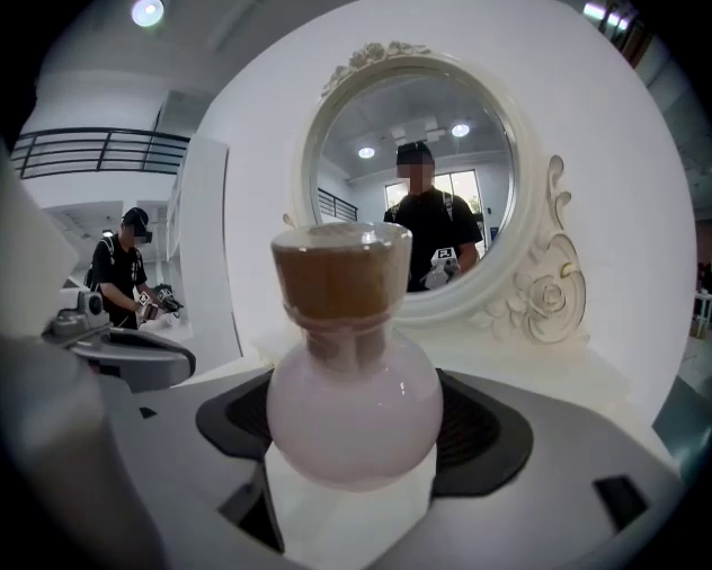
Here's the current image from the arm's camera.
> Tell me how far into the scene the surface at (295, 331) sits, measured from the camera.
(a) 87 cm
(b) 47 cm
b
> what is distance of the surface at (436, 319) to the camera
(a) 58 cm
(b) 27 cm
b
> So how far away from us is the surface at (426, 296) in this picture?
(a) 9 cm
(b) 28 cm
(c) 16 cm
b
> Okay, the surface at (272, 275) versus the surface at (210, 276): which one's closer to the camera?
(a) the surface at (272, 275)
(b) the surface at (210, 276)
a
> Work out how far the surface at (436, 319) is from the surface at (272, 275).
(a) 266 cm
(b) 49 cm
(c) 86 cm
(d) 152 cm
b
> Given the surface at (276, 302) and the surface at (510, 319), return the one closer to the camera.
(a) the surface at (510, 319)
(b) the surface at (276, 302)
a
